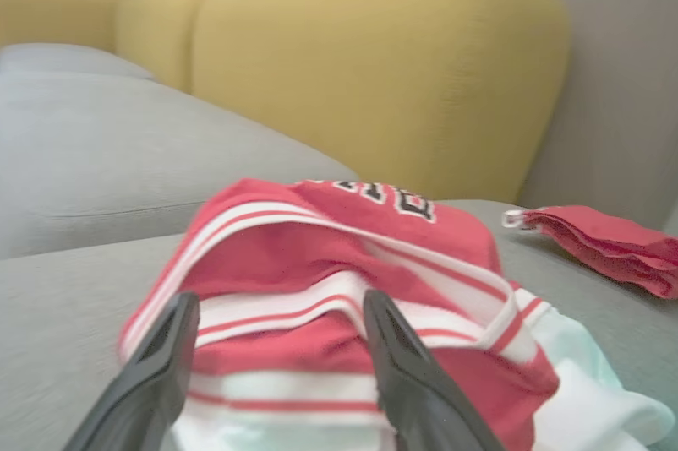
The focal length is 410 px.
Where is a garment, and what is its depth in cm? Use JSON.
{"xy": [652, 259], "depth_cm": 32.2}
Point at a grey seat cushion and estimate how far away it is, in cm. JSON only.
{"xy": [111, 152], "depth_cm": 57.4}
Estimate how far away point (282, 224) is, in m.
0.164
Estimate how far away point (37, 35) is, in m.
2.197
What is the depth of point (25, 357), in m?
0.196
